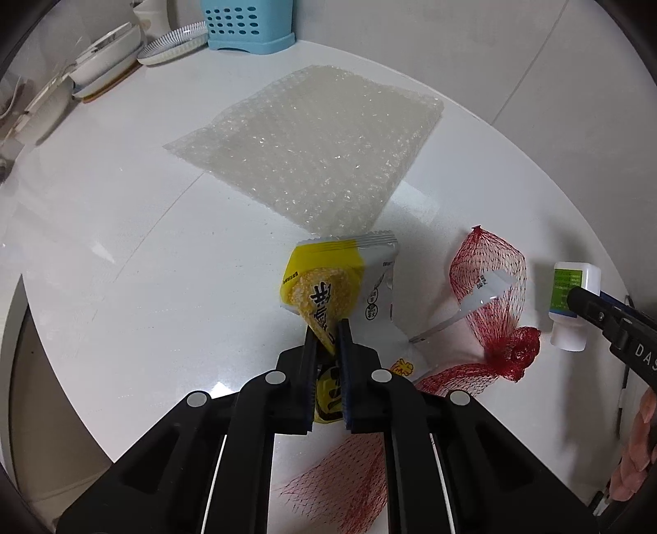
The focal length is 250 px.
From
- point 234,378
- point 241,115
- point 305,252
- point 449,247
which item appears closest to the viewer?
point 305,252

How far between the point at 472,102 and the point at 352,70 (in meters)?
0.160

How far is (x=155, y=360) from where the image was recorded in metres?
0.142

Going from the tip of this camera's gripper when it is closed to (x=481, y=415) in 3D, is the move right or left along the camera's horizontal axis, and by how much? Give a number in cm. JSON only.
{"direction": "right", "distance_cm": 4.7}

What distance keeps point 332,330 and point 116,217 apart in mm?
221

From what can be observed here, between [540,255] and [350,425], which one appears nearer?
[350,425]

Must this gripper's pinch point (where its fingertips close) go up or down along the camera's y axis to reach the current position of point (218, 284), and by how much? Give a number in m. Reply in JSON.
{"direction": "up", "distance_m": 0.026}

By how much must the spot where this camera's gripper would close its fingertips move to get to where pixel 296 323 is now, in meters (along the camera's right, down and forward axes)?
(-0.019, -0.001, 0.027)

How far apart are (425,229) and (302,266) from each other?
11.3cm

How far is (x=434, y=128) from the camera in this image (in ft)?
0.733

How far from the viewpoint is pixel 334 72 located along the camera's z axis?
244mm

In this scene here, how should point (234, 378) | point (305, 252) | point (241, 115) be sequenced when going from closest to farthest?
point (305, 252), point (234, 378), point (241, 115)

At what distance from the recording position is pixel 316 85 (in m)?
0.233

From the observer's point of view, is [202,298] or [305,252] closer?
[305,252]

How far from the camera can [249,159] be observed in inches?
7.61

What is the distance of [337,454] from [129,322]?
6.97 inches

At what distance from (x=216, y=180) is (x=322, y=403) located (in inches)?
7.13

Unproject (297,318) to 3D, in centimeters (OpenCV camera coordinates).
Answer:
(-1.9, 3.0, 15.9)

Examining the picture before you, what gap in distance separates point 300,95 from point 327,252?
207 mm

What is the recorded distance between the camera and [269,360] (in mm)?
149

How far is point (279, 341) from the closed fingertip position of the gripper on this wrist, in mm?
38

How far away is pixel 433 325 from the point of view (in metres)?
0.162

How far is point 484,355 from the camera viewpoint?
156 mm

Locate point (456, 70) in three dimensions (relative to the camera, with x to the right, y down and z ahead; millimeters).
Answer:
(160, -247, 207)

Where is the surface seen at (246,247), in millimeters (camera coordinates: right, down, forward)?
(-56, -16, 170)

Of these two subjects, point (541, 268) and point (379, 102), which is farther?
point (379, 102)

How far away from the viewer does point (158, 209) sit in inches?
6.92
